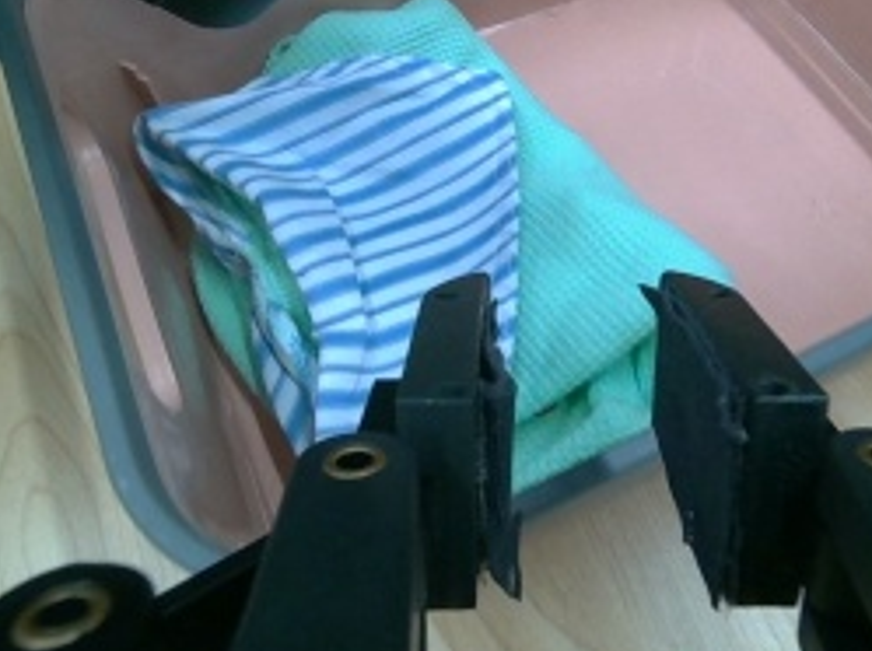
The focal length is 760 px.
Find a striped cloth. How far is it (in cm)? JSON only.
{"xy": [337, 169], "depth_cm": 22.9}
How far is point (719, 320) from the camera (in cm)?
9.0
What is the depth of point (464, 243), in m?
0.22
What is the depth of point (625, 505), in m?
0.21
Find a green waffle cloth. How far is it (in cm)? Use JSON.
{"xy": [600, 246], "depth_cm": 21.2}
